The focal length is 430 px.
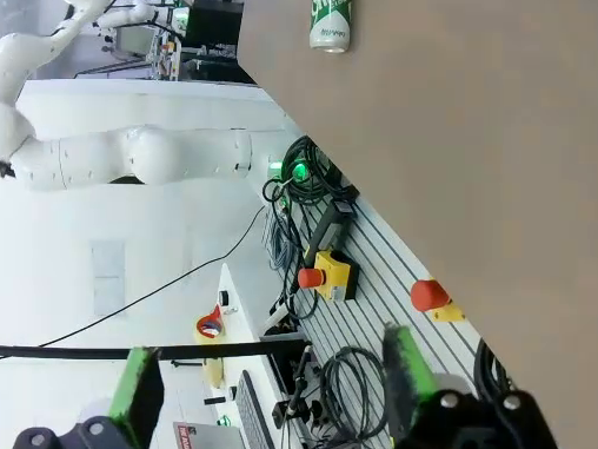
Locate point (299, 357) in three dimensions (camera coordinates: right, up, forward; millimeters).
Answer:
(4, -319, 995)

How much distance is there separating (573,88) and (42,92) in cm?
115.5

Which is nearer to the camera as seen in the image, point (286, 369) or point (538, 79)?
point (538, 79)

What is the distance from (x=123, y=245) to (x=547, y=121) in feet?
4.166

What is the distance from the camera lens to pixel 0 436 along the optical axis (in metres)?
1.287

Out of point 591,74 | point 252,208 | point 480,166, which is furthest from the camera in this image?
point 252,208

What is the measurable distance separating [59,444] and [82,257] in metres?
1.369

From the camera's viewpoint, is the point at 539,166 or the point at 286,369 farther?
the point at 286,369

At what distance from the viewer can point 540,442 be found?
0.249 feet

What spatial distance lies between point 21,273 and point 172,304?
1.838 feet

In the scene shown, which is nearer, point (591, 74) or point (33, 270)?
point (591, 74)

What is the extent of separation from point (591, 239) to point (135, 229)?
1.256 meters

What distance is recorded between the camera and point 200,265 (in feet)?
4.714

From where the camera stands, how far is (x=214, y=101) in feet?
3.685

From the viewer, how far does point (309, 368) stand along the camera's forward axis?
94.3 centimetres

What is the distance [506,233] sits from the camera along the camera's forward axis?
37.4 cm

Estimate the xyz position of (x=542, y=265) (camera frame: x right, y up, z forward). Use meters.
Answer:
(0.209, -0.034, 0.327)

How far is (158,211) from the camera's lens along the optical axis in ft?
4.199

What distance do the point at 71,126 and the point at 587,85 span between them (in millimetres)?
1161

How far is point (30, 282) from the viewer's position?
1266 millimetres

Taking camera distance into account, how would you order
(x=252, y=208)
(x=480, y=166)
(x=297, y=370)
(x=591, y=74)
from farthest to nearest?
(x=252, y=208) → (x=297, y=370) → (x=480, y=166) → (x=591, y=74)

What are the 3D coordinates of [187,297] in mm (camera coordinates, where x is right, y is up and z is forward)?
(-400, -264, 1495)

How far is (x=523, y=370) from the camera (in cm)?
33.8
